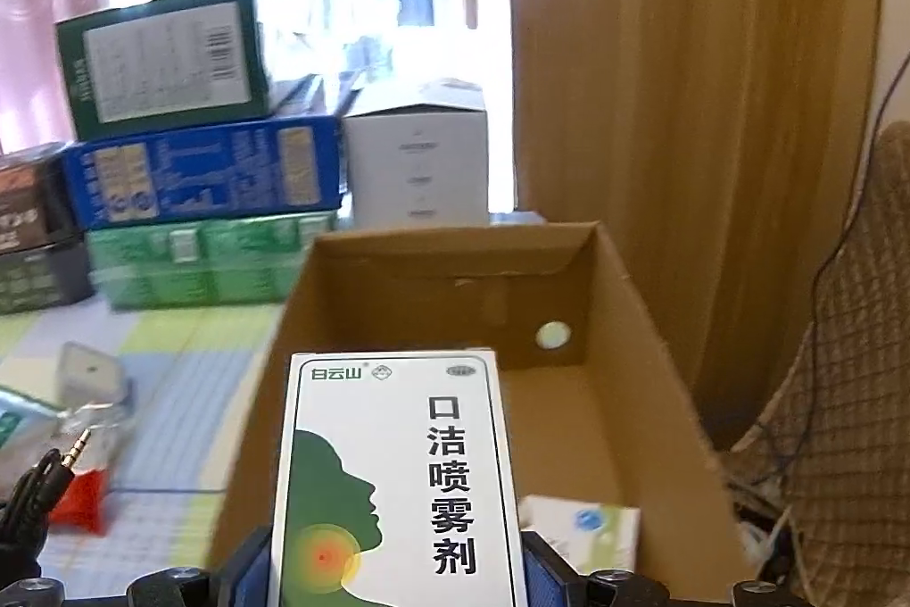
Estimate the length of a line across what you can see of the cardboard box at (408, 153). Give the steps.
Real size ≈ 12.6 cm
Endpoints: (346, 155), (487, 151)
Size in the image = √((487 − 346)² + (155 − 151)²) = 141 px
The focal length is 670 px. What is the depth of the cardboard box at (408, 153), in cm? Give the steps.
Distance from the camera = focal length × real size / size in the image = 670 × 12.6 / 141 = 59.9 cm
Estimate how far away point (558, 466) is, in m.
0.449
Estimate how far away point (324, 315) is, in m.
0.488
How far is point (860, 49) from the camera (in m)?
0.622
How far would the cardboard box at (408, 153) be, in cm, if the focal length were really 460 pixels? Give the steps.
Distance from the camera = focal length × real size / size in the image = 460 × 12.6 / 141 = 41.1 cm
